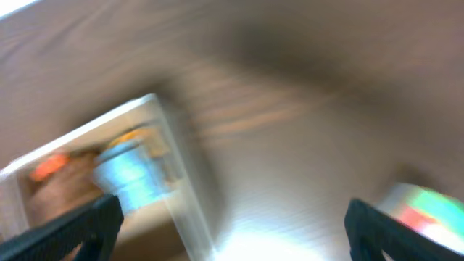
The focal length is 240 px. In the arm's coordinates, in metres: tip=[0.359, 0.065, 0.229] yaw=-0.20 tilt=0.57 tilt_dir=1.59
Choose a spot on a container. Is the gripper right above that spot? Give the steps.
Container: pixel (156, 145)
Where the gripper would land: (253, 175)
Gap right in the picture: about -0.122 m
Gap up in the picture: about 0.039 m
Picture right, in the arm's axes = (cos(yaw), sin(yaw)) = (cos(-0.20), sin(-0.20)) = (0.980, -0.199)
Picture up, in the arm's axes = (-sin(yaw), cos(yaw)) = (0.199, 0.980)
Move = gap right * picture right + gap up * picture up = -0.122 * (0.980, -0.199) + 0.039 * (0.199, 0.980) = (-0.112, 0.062) m
New position = tip + move = (0.359, 0.065) + (-0.112, 0.062) = (0.247, 0.127) m
Distance to move = sqrt((-0.112)^2 + 0.062^2) = 0.128 m
Lined up (within 0.02 m)? 0.128 >= 0.02, so no
